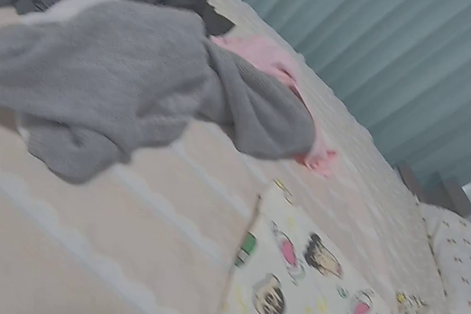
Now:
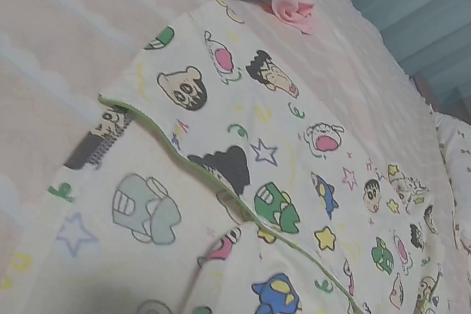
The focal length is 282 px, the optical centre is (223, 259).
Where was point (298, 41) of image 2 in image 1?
[325, 191]
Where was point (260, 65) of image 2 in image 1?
[313, 249]
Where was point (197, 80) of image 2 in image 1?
[276, 288]
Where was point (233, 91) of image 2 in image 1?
[301, 290]
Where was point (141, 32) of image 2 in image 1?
[226, 238]
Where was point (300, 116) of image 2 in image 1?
[345, 296]
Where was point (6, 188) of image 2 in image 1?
out of view
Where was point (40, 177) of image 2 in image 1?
out of view
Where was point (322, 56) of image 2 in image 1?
[342, 199]
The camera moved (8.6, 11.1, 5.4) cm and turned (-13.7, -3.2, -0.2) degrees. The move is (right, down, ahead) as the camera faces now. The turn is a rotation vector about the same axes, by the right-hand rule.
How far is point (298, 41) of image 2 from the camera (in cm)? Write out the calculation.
In image 1: (325, 191)
Lens distortion: too large to triangulate
Depth by eye ≈ 35.7 cm
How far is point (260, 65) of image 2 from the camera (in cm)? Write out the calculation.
In image 1: (313, 249)
Lens distortion: too large to triangulate
Depth by eye ≈ 25.2 cm
